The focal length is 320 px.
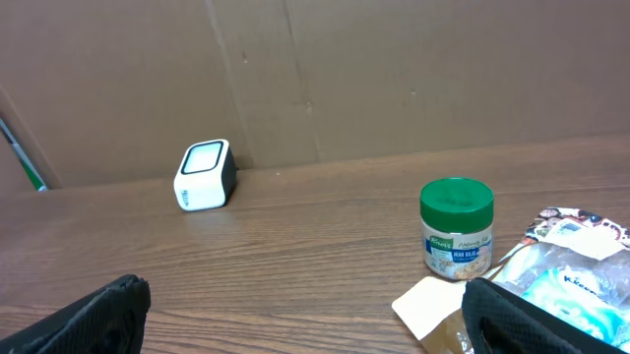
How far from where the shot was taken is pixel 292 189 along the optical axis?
0.570m

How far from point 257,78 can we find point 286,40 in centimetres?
9.1

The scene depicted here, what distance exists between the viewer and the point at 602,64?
47.5cm

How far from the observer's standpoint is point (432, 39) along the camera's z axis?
510 millimetres

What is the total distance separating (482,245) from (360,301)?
0.127 meters

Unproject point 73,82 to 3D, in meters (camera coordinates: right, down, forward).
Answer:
(-0.539, -0.211, 0.713)

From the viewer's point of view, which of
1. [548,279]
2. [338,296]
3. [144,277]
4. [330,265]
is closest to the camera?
[548,279]

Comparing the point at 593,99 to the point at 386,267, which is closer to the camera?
the point at 386,267

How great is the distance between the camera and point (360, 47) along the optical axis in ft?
1.770

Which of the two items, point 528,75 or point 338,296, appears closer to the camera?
point 338,296

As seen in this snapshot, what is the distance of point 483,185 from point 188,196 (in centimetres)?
45.7

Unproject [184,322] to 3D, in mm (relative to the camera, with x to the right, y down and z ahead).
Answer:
(-137, 157, 339)

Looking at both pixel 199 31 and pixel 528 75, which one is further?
pixel 199 31

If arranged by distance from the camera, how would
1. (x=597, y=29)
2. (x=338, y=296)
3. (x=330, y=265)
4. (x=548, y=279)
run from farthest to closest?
(x=597, y=29) → (x=330, y=265) → (x=338, y=296) → (x=548, y=279)

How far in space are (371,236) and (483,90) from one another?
0.327m

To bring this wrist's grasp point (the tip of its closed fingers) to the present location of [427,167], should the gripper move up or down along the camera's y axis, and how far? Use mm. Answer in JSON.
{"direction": "up", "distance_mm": 48}

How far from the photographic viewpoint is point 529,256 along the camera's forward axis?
295mm

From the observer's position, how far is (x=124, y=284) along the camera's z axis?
0.274 feet

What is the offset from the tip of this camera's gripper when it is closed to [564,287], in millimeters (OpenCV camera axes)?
(174, 42, 123)

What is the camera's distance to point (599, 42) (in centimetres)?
46.4

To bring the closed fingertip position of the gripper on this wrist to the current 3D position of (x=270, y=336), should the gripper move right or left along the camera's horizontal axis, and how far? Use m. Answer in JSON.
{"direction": "left", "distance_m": 0.040}

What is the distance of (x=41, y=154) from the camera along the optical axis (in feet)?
2.779

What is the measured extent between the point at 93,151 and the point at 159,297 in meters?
0.591

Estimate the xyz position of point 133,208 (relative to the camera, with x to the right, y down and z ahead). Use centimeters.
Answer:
(-35.9, 6.7, 63.7)

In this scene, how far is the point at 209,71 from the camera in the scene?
2.039ft

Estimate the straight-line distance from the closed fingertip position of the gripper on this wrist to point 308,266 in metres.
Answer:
0.292

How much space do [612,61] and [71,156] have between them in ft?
3.730
